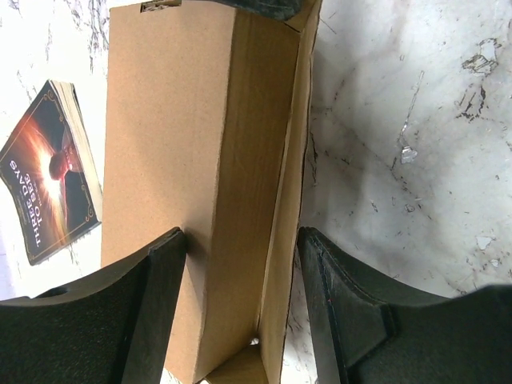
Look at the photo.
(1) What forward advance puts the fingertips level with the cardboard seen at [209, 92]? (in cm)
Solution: 3cm.
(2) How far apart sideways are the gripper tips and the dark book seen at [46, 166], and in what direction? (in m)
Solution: Left 0.22m.
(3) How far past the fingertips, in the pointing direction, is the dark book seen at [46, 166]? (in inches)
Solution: 6in.
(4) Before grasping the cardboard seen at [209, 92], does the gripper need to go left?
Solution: Yep.
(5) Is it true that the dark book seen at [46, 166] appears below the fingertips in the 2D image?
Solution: Nope.
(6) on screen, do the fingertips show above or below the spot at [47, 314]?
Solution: Above.
